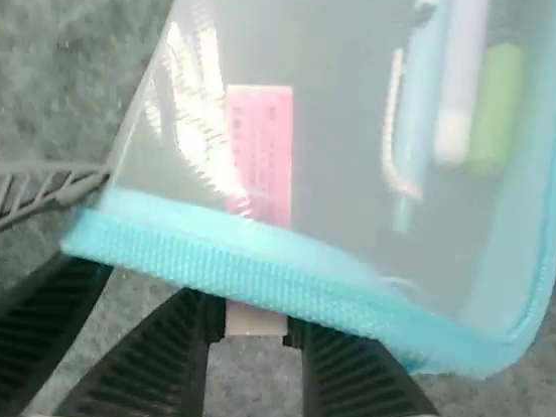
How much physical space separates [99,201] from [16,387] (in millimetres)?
45

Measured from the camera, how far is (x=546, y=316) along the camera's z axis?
24.5cm

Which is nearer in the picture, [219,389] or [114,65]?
[114,65]

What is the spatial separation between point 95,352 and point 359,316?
0.202 metres

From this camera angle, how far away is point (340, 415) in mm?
83

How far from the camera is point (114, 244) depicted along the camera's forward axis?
0.106 m

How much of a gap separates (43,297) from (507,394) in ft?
0.845

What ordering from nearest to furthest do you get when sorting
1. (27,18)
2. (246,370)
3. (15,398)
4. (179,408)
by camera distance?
1. (179,408)
2. (15,398)
3. (27,18)
4. (246,370)

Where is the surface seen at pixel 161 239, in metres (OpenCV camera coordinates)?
(-0.027, 0.007, 0.106)

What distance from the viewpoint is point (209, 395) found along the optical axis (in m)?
0.265

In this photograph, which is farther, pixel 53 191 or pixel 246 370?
pixel 246 370

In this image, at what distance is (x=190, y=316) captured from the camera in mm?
104

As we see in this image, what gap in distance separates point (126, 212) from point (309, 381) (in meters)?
0.058

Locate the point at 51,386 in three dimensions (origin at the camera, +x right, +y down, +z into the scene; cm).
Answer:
(-12.9, 10.1, 26.1)

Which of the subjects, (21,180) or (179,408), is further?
(21,180)

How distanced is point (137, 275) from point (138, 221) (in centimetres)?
13.9

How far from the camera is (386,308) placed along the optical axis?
0.102 metres

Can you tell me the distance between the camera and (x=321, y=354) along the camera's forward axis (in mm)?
101

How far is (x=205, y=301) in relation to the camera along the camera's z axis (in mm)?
108

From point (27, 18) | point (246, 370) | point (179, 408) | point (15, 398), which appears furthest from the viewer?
point (246, 370)

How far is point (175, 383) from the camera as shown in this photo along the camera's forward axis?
0.085m

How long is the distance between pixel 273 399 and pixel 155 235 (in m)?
0.192

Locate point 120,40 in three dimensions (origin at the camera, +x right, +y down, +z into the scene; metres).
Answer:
(-0.068, -0.072, 0.200)
